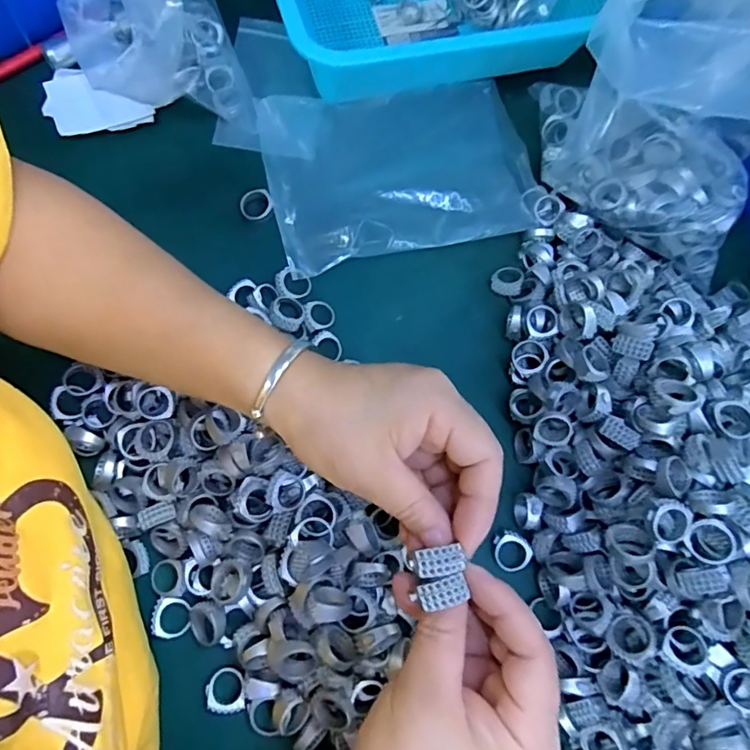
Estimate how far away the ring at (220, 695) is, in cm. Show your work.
Edge pixels: (226, 665), (225, 716)
True size ≈ 2.9 cm
Apparent size = √((226 − 225)² + (716 − 665)²) = 51 px
Focal length ≈ 530 px
Depth = focal length × true size ÷ apparent size = 530 × 2.9 ÷ 51 = 30.1 cm
